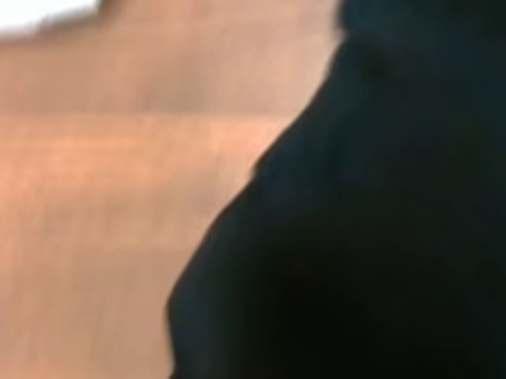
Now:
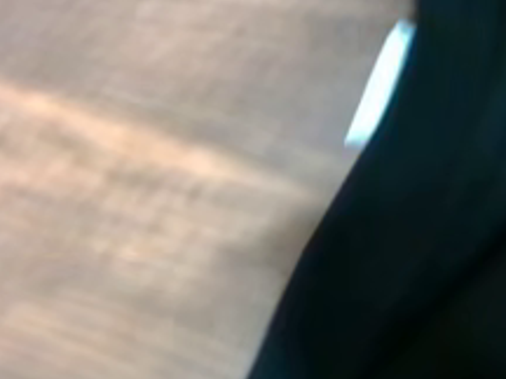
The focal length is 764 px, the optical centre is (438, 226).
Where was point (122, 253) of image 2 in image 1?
[236, 175]
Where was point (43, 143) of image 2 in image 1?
[188, 136]
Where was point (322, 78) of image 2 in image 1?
[306, 71]
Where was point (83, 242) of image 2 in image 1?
[216, 175]
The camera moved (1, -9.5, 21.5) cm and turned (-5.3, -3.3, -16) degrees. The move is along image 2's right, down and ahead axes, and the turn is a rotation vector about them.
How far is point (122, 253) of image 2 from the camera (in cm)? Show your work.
In image 1: (236, 175)
Lens distortion: small
Without the rotation = (236, 175) rotated by (5.3, 3.3, 16) degrees = (311, 57)
Parallax in y = 57 - 253 = -196 px
Pixels from centre = 57 - 226 = -169 px
Depth = (focal length · move down - pixels from centre · move ahead) / parallax = (764 · (-9.5) - (-169) · 21.5) / (-196) = (-7258 - (-3633.5)) / (-196) = -3624.5 / (-196) = 18.5 cm
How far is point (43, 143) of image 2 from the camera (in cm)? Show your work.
In image 1: (188, 136)
Lens distortion: small
Without the rotation = (188, 136) rotated by (5.3, 3.3, 16) degrees = (275, 6)
Parallax in x = 275 - 43 = 232 px
Pixels from centre = 275 - 438 = -163 px
Depth = (focal length · move right - pixels from centre · move ahead) / parallax = (764 · 1 - (-163) · 21.5) / 232 = (764 - (-3504.5)) / 232 = 4268.5 / 232 = 18.4 cm
